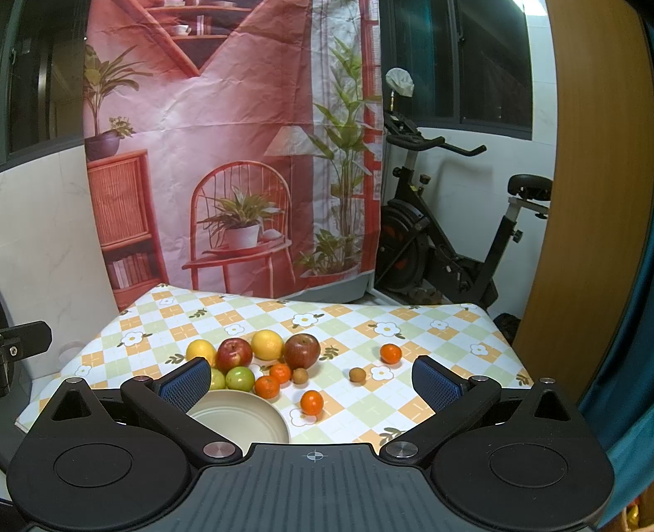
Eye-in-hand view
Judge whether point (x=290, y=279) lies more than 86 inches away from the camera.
No
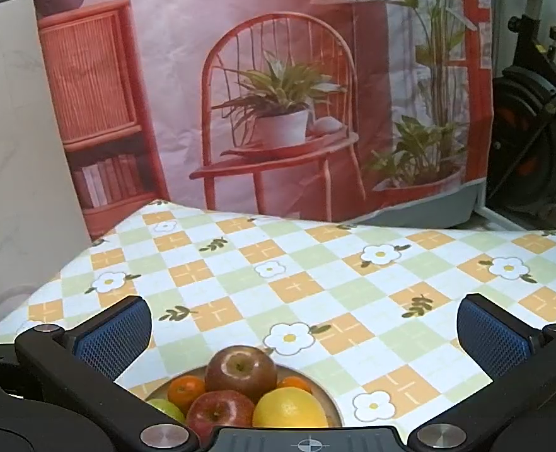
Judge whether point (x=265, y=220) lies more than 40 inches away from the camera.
No
